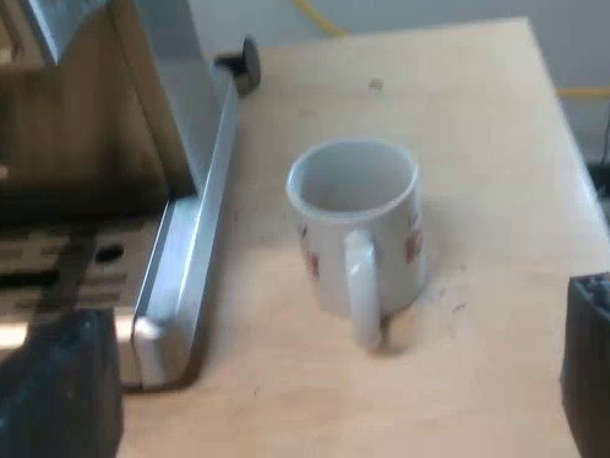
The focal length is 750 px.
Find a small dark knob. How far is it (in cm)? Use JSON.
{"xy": [243, 64], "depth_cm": 72.1}
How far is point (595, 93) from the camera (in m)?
1.42
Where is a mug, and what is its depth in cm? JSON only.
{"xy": [359, 218], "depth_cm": 42.9}
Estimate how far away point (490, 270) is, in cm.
51.2
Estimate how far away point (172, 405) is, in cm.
45.7
